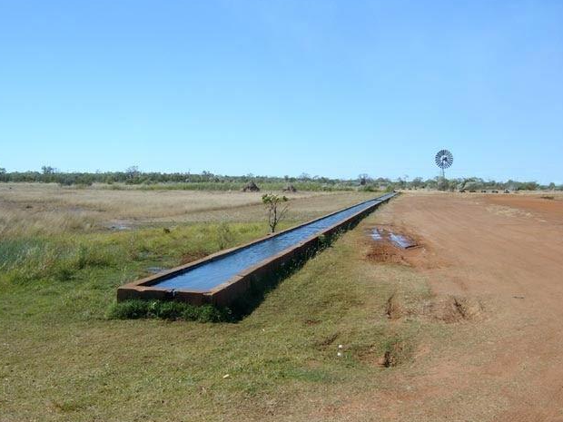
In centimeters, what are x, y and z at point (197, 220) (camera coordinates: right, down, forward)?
(-439, 48, 2978)

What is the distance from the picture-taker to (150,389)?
529cm

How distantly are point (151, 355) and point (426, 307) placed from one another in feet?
14.2

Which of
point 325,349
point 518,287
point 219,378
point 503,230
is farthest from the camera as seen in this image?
point 503,230

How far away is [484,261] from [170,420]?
419 inches

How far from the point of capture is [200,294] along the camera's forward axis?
7.88m

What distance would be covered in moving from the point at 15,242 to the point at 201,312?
9850mm

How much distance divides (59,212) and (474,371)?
2841 centimetres

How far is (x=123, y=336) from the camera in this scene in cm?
715

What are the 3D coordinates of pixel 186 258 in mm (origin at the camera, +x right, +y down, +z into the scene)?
(-2432, 1211, 14612)

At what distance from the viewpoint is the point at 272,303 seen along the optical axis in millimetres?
8858

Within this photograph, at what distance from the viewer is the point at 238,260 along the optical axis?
1287 centimetres

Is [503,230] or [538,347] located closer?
[538,347]

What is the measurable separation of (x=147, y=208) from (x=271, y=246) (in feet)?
82.3

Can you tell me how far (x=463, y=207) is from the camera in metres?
40.1

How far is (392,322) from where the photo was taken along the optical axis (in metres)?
7.74

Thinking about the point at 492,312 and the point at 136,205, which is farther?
the point at 136,205

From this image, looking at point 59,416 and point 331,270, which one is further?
point 331,270

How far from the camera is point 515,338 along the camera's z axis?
23.0 ft

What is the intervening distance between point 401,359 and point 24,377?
3.96m

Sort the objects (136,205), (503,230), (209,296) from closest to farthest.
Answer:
(209,296), (503,230), (136,205)

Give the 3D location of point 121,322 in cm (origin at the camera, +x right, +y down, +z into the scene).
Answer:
(-219, 153, 780)

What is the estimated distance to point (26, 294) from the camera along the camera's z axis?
32.5ft
